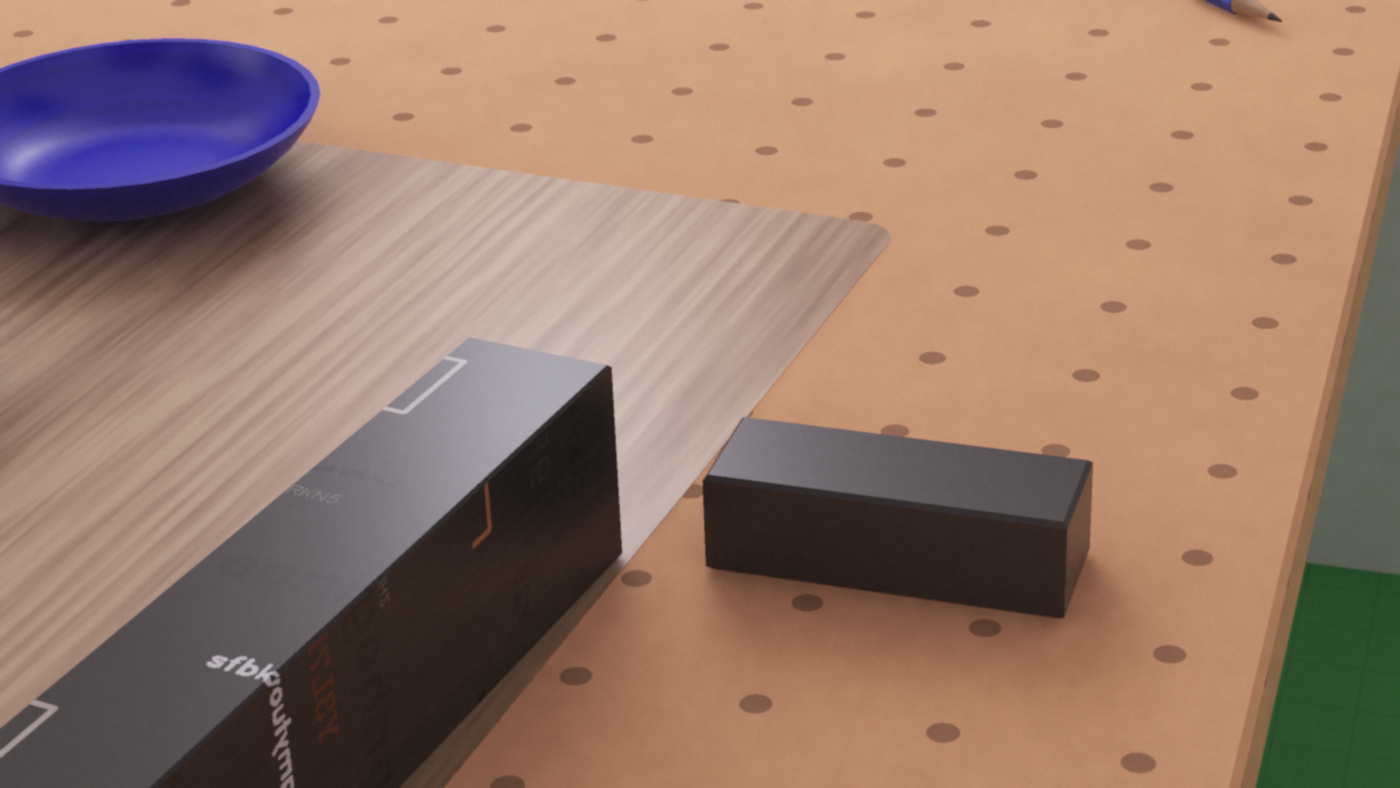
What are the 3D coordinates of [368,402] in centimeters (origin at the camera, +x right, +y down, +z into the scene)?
(-8.6, 0.2, 69.8)

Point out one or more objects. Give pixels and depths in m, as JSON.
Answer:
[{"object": "block", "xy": [899, 516], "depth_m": 0.597}]

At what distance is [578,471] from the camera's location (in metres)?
0.597

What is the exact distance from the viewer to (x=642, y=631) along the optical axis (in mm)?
599

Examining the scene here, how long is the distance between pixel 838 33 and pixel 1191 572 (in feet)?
1.170

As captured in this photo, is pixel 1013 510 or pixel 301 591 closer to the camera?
pixel 301 591

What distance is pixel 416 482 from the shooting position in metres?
0.559

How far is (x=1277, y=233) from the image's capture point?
76.9cm

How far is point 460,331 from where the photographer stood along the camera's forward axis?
732mm

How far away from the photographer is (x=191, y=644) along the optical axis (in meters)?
0.508

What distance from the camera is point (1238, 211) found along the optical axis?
78.3 centimetres

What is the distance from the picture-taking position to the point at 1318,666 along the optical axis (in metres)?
2.001

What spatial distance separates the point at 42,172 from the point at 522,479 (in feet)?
1.037

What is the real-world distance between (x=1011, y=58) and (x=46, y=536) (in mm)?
391

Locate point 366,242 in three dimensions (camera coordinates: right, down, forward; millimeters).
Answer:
(-98, -44, 785)

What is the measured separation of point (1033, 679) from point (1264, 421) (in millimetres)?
131

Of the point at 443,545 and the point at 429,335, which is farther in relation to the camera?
the point at 429,335

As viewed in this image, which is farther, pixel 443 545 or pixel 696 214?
pixel 696 214
